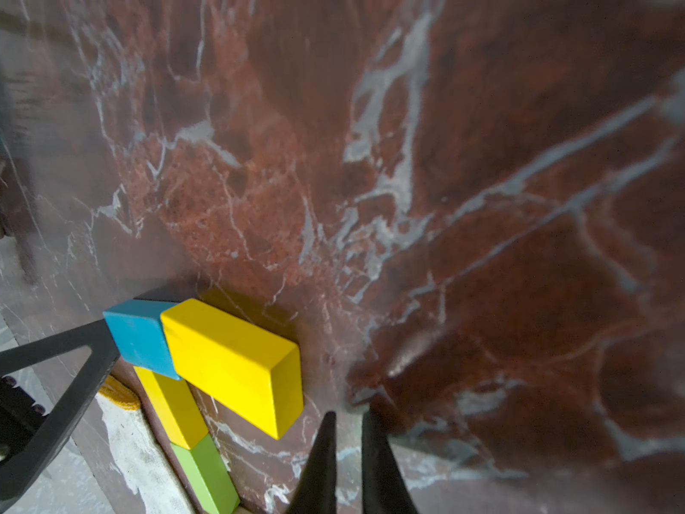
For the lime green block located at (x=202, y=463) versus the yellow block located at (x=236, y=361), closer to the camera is the yellow block.
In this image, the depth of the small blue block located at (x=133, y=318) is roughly 13.3 cm.
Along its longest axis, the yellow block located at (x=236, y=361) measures 6.5 cm.
